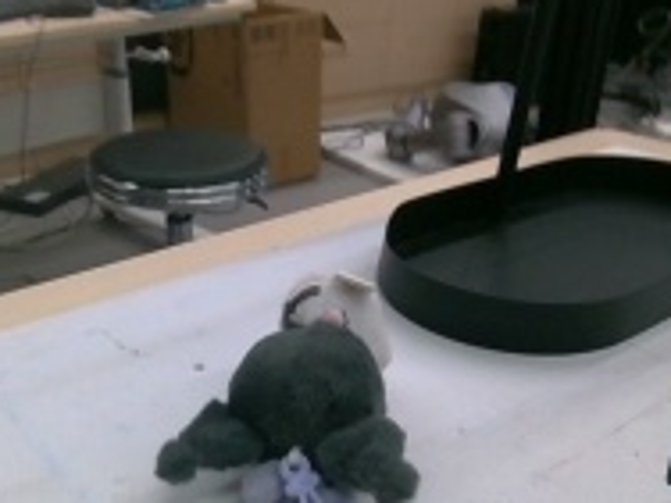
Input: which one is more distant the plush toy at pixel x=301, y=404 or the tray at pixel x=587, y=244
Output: The tray
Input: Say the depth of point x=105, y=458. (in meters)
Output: About 0.313 m
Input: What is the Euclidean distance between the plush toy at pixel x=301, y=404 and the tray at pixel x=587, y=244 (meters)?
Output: About 0.316 m
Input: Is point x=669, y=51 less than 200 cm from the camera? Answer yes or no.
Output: No
